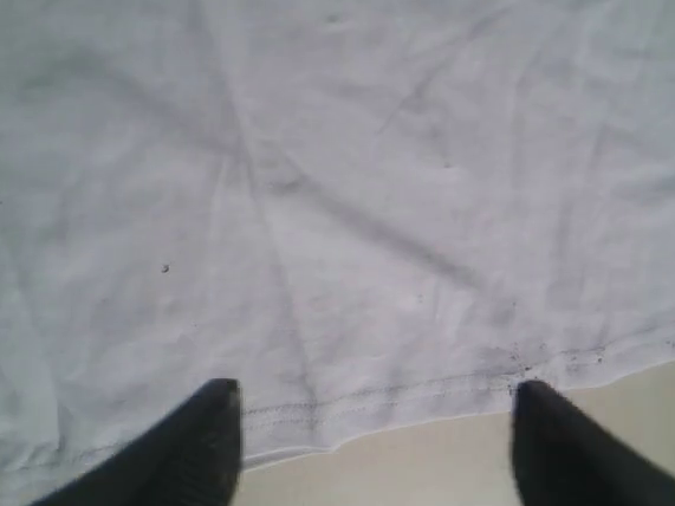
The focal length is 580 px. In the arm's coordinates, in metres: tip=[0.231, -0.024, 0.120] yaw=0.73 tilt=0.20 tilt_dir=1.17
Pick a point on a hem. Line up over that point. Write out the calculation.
Hem: pixel (356, 412)
Where the gripper would land: (313, 253)
Gap right in the image ≈ 0.020 m
Gap up in the image ≈ -0.075 m
Image right, in the arm's axes = (cos(yaw), sin(yaw)) = (cos(0.73), sin(0.73)) = (0.745, 0.667)
Image up, in the arm's axes = (-sin(yaw), cos(yaw)) = (-0.667, 0.745)
Move = gap right · image right + gap up · image up = 0.020 · (0.745, 0.667) + (-0.075) · (-0.667, 0.745) = (0.065, -0.043) m
New position = tip + move = (0.231, -0.024) + (0.065, -0.043) = (0.296, -0.067) m
Length of the move = √(0.065² + (-0.043)²) = 0.078 m
Lined up before moving (within 0.02 m)? 0.078 ≥ 0.02, so no
